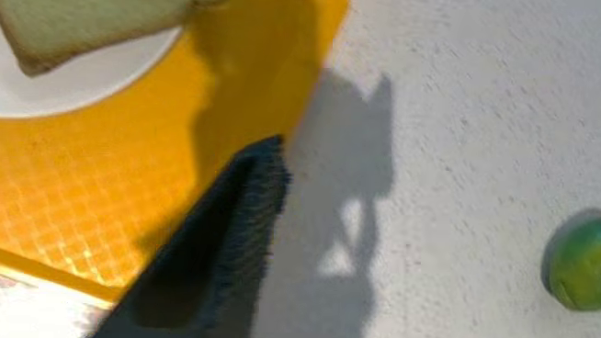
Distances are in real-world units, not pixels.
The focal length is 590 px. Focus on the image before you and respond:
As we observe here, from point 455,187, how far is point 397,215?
2.04 inches

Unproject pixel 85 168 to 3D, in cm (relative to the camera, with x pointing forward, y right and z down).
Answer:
(37.7, -12.5, 0.0)

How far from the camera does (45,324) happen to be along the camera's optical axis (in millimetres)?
369

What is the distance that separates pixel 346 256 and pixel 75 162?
181 millimetres

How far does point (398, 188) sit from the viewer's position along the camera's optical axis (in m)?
0.427

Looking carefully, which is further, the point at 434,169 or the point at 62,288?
the point at 434,169

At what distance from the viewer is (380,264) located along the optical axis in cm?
42.2

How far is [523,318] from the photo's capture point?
450mm

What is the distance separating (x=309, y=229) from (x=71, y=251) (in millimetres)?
145

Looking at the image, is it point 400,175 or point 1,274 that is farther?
point 400,175

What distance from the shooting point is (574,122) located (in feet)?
1.535

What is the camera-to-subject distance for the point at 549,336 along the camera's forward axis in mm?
456

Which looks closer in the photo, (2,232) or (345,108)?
(2,232)

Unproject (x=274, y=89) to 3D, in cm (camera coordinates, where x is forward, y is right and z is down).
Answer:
(38.0, -1.4, -4.9)

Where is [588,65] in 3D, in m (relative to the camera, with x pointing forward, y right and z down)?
(0.474, 0.243, -0.088)

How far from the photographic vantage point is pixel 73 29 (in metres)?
0.350

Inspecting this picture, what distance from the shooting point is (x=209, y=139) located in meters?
0.394

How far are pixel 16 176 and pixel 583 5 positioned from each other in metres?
0.436

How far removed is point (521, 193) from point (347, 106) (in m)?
0.158

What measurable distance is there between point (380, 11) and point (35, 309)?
0.964ft

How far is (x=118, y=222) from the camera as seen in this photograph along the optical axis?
38.0 cm
